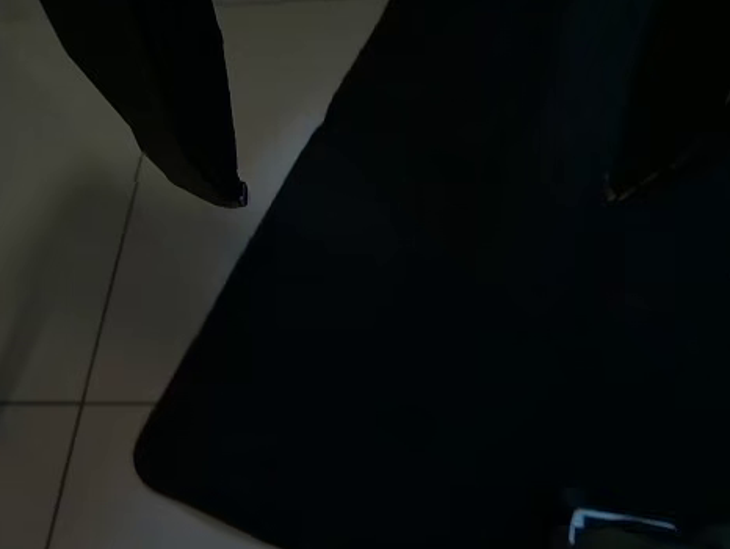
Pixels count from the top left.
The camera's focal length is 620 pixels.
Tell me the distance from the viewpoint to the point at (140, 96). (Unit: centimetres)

8.2 centimetres

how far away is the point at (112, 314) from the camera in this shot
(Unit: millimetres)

737 millimetres

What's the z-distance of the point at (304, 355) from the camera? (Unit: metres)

0.677 metres

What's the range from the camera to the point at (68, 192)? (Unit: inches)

32.9 inches

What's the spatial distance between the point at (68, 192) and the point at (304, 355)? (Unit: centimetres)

41.9 centimetres

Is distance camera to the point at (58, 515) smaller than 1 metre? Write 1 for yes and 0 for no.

1

